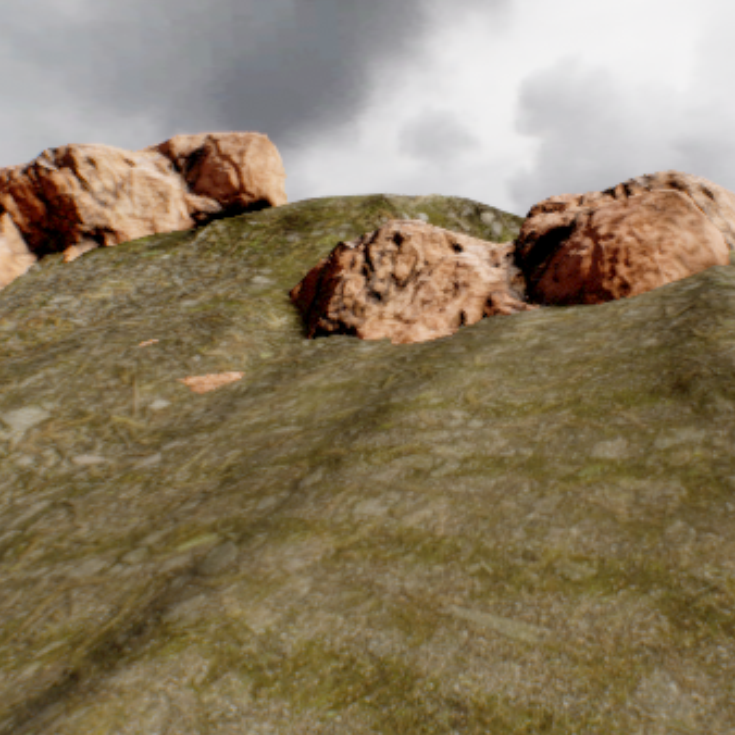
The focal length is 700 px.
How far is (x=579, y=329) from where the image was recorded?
81.4 feet

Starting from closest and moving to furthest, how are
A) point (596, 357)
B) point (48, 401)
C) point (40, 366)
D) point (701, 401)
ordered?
1. point (701, 401)
2. point (596, 357)
3. point (48, 401)
4. point (40, 366)

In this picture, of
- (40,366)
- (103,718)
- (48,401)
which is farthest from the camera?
(40,366)

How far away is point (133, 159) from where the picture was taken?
68.6 m

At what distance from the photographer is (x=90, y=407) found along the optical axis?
30.3 meters

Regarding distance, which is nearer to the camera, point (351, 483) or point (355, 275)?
point (351, 483)

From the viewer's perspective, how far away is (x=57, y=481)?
82.1ft

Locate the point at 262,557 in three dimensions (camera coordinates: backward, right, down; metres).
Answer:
(-14.57, -1.88, 3.48)

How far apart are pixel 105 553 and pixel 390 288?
72.0ft

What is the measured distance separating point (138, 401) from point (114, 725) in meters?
21.3

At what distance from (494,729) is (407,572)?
12.2ft

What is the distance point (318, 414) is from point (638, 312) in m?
11.9

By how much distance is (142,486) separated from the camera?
2212cm

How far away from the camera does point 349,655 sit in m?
11.3

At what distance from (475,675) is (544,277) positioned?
25.0 metres

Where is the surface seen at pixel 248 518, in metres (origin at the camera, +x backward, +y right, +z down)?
(-16.74, -2.47, 3.17)

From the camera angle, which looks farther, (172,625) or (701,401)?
(701,401)

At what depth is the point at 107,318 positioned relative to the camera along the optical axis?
150ft

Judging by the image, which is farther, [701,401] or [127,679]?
[701,401]

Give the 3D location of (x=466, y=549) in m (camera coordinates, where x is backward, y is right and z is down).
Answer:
(-13.27, 1.89, 3.21)

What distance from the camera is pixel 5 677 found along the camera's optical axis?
14.0 metres

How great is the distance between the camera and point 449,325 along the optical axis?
1231 inches

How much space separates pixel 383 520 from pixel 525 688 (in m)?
5.29
